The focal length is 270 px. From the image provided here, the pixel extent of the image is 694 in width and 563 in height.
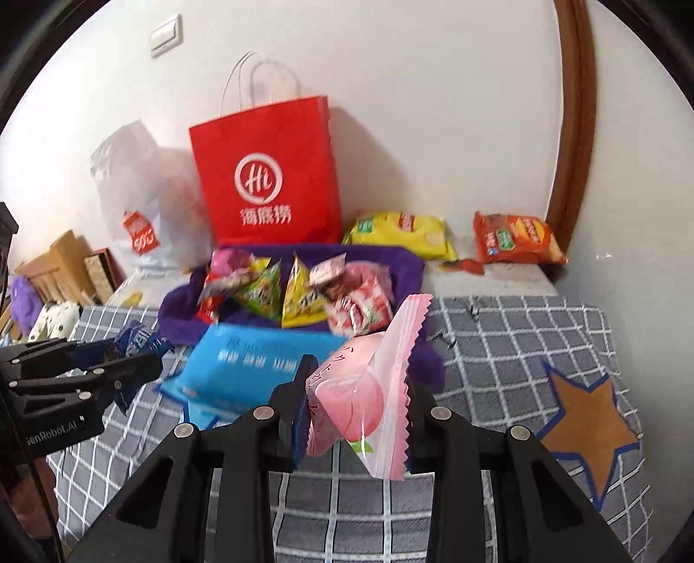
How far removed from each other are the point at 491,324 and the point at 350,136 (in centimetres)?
38.1

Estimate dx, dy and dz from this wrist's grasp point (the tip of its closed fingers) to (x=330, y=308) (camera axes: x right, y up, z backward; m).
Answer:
(-0.028, 0.020, -0.195)

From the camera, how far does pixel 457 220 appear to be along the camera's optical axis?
49.9 cm

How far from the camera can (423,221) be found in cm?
45.9

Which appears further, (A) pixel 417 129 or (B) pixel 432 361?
(A) pixel 417 129

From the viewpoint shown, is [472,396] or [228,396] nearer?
[228,396]

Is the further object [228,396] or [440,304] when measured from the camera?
[440,304]

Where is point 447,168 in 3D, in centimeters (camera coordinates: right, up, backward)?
(17.6, 23.6, -43.6)

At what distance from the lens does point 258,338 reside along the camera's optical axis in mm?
236

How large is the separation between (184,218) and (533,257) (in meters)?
0.655

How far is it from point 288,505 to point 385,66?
1.922 ft

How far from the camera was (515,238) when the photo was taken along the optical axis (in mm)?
418

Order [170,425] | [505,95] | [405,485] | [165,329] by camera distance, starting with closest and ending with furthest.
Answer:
[405,485] < [170,425] < [165,329] < [505,95]

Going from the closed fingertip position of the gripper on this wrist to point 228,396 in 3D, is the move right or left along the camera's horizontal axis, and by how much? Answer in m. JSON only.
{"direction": "left", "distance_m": 0.103}

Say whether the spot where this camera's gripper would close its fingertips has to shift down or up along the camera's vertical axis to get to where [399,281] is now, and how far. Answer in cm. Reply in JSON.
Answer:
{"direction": "up", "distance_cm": 5.4}

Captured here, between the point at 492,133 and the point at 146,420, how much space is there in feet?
2.246

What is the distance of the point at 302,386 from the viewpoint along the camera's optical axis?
0.309 ft

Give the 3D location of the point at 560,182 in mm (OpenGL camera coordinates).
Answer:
(425, 231, -388)

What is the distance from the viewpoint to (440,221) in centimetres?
47.5

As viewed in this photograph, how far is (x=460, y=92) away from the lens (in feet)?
1.108

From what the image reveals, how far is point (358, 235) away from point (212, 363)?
30.5 centimetres

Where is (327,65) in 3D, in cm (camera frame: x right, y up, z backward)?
(-4.2, 38.7, -32.5)

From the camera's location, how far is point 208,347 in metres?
0.229

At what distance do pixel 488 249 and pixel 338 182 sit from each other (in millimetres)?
301

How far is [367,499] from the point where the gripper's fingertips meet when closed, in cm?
13.4

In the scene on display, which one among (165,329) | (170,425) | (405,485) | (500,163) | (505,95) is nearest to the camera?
(405,485)

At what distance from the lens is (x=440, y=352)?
0.279m
